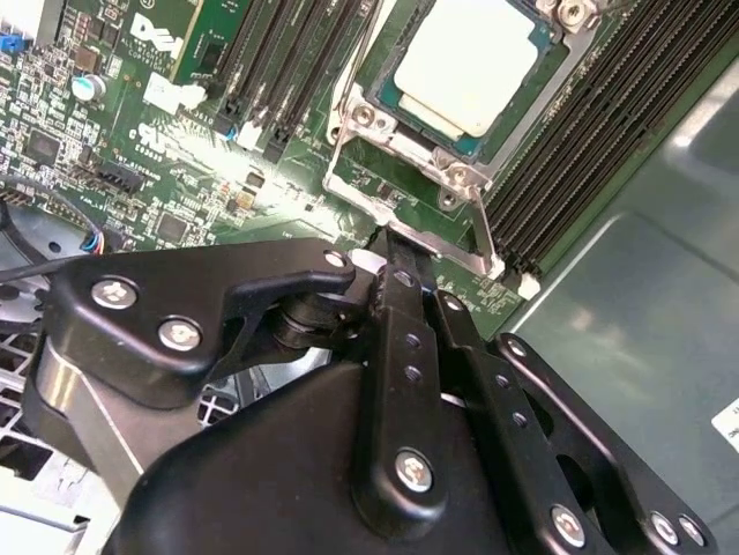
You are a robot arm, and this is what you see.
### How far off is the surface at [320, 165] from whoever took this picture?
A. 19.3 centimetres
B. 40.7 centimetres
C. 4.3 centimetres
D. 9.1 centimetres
A

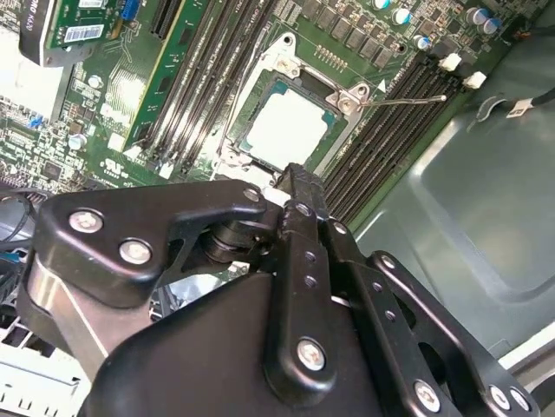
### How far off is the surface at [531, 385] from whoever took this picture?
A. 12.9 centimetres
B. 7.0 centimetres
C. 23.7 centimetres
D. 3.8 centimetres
A

